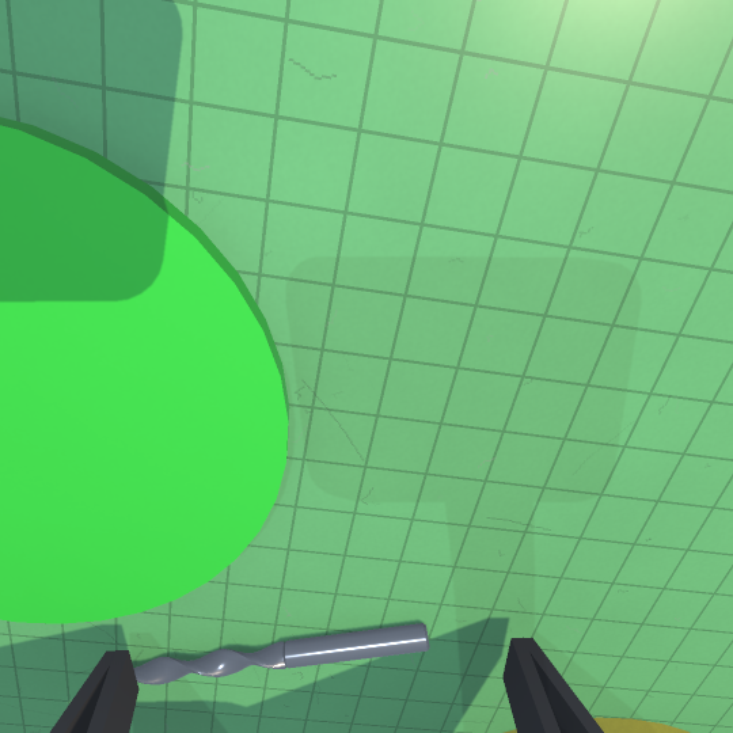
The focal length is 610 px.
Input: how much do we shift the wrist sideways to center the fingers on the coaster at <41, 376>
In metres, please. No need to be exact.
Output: Approximately 0.04 metres left.
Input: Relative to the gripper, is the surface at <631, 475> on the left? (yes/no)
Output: No
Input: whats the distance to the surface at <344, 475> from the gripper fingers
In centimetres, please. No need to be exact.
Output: That's about 4 centimetres.
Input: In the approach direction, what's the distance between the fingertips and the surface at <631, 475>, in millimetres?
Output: 6 millimetres from the fingertips.
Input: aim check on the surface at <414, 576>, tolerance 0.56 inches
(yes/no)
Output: No
